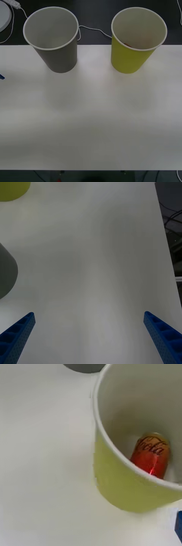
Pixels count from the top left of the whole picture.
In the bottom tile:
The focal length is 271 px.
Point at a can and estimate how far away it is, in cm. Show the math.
Pixel: (150, 454)
Edges: (136, 446), (168, 460)
Span in pixels = √((168 − 136)² + (460 − 446)²) = 35 px
Physical span ≈ 6.1 cm
Distance = focal length × physical span / span in pixels = 271 × 6.1 / 35 = 47.2 cm
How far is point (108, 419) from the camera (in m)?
0.435
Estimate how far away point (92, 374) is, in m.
0.629
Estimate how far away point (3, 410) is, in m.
0.572
